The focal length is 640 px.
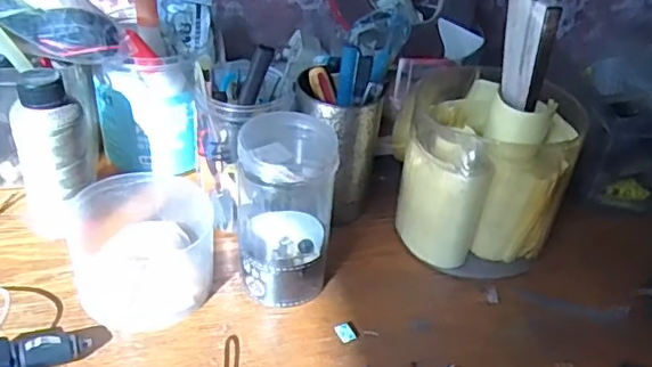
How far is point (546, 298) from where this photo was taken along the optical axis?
0.480m

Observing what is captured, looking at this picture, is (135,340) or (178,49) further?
(178,49)

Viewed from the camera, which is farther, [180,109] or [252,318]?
[180,109]

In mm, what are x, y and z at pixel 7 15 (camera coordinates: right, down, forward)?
(-219, -115, 443)

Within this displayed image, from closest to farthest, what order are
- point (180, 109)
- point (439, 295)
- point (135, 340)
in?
point (135, 340) < point (439, 295) < point (180, 109)

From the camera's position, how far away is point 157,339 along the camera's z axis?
425 mm

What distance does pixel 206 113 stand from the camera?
46.9 centimetres

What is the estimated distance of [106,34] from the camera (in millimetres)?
465

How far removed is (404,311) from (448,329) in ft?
0.109

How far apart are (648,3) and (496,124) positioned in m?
0.351

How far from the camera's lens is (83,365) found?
0.403 meters

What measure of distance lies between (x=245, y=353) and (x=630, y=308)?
0.914ft

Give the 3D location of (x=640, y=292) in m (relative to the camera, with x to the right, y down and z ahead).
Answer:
(0.233, 0.081, 0.479)

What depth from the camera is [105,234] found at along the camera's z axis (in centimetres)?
48.0

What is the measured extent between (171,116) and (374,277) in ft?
0.697

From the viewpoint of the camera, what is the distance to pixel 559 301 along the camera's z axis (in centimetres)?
47.6

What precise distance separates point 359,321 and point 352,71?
186 millimetres

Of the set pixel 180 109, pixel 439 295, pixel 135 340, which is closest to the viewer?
pixel 135 340

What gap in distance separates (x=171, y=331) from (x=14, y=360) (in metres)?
0.096

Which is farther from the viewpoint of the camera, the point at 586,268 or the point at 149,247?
the point at 586,268

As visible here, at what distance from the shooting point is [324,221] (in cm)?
46.3

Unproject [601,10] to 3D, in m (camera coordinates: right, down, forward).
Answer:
(0.290, -0.182, 0.678)

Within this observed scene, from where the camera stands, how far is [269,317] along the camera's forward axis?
44.7cm
